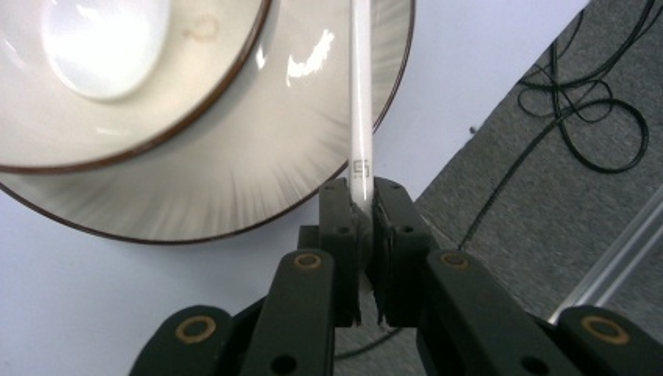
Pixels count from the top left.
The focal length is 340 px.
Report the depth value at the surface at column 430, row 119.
0.162 metres
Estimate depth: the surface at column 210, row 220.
0.130 metres
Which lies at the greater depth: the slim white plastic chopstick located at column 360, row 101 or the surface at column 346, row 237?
the slim white plastic chopstick located at column 360, row 101
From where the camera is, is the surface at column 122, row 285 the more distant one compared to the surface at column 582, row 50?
no
